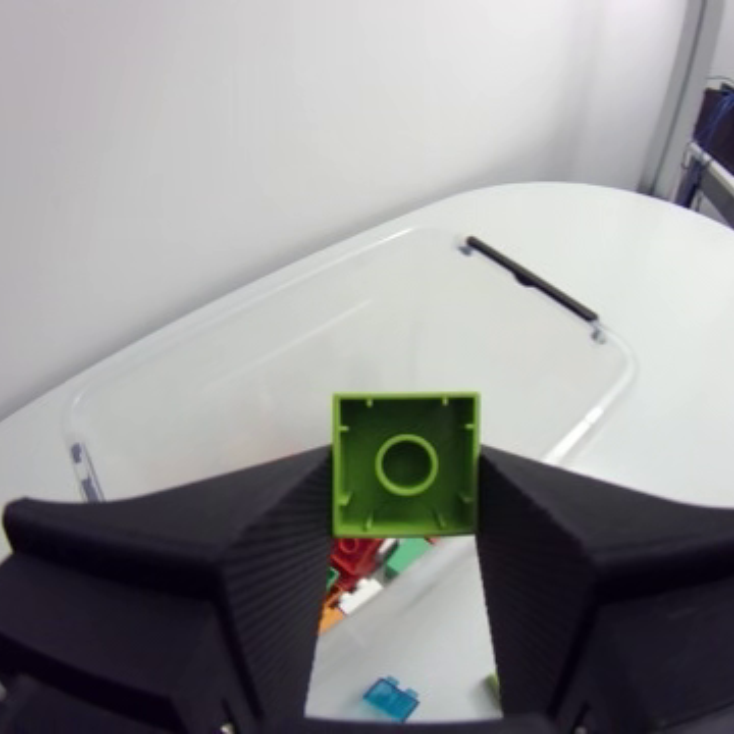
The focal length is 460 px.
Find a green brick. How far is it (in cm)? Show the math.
Position in the image: (406, 463)
Opposite edges: (405, 394), (405, 537)
Span in the image = 537 − 394 = 143 px
Real span ≈ 3.2 cm
Distance = focal length × real span / span in the image = 460 × 3.2 / 143 = 10.3 cm
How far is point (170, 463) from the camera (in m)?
0.261
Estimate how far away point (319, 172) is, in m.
0.550
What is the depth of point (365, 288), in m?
0.315
